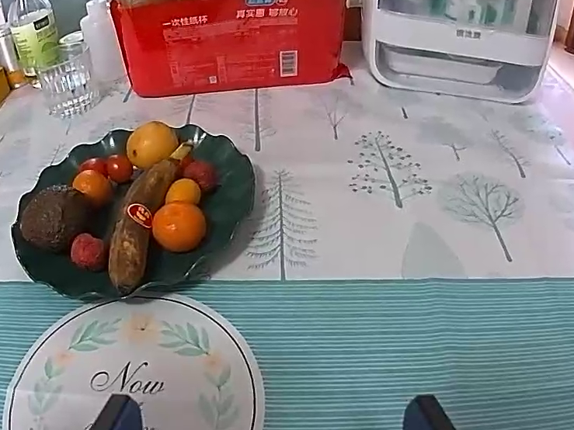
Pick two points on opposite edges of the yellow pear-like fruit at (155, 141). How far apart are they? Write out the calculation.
Real span ≈ 5.4 cm
Edge pixels: (127, 155), (175, 132)
Span in the image = √((175 − 127)² + (155 − 132)²) = 53 px
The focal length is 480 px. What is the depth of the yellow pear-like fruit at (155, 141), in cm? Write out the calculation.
Depth = focal length × real span ÷ span in the image = 480 × 5.4 ÷ 53 = 48.9 cm
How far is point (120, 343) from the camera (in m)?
0.358
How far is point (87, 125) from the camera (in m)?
0.570
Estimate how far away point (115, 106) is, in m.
0.598
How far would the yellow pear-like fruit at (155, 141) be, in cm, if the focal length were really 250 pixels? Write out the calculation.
Depth = focal length × real span ÷ span in the image = 250 × 5.4 ÷ 53 = 25.5 cm
